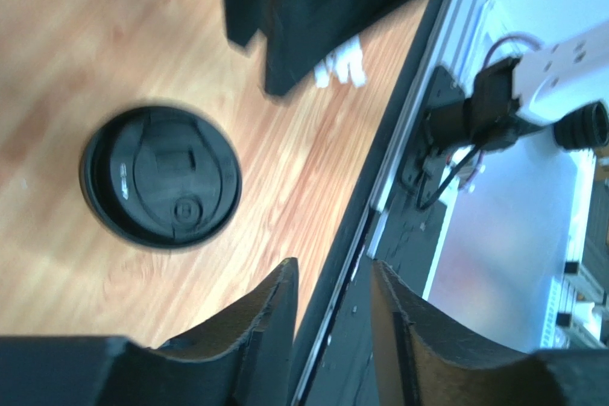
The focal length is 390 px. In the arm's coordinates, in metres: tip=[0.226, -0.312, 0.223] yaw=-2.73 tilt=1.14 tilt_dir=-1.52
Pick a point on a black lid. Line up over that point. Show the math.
Black lid: at (160, 164)
Where the gripper would land: (176, 271)
Error right in the image ~ -0.042 m
Error up in the image ~ 0.056 m
Image right, in the arm's axes = (cos(yaw), sin(yaw)) = (cos(-2.73), sin(-2.73)) = (-0.916, -0.400)
Image up, in the arm's axes = (-sin(yaw), cos(yaw)) = (0.400, -0.916)
Move = error right * image right + error up * image up = -0.042 * (-0.916, -0.400) + 0.056 * (0.400, -0.916) = (0.061, -0.034) m
New position = tip + move = (0.226, -0.312) + (0.061, -0.034) = (0.287, -0.346) m
Distance to move = sqrt(0.061**2 + (-0.034)**2) = 0.070 m
Lined up before the move (within 0.02 m)? 0.070 >= 0.02, so no
